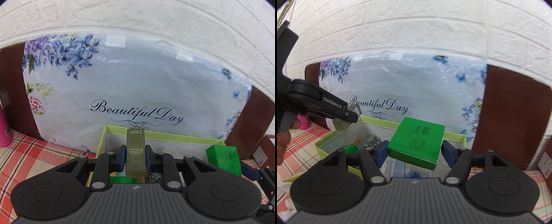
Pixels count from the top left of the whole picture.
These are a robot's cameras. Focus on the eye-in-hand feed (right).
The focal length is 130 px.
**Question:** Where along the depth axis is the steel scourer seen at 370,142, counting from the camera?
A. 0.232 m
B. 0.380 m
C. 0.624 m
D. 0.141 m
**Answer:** A. 0.232 m

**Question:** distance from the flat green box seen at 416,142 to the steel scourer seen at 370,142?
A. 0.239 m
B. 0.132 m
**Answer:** B. 0.132 m

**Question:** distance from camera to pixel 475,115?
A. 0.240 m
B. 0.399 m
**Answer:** A. 0.240 m

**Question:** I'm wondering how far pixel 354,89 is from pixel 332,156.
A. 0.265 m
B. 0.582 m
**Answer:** A. 0.265 m

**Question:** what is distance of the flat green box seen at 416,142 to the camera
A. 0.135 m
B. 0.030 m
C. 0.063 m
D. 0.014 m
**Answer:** A. 0.135 m

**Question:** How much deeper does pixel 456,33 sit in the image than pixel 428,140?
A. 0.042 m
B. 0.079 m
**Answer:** B. 0.079 m

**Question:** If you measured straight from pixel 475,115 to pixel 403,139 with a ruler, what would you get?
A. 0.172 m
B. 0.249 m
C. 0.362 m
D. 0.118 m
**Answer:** A. 0.172 m

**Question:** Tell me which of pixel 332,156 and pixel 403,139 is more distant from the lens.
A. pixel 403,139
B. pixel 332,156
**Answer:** A. pixel 403,139

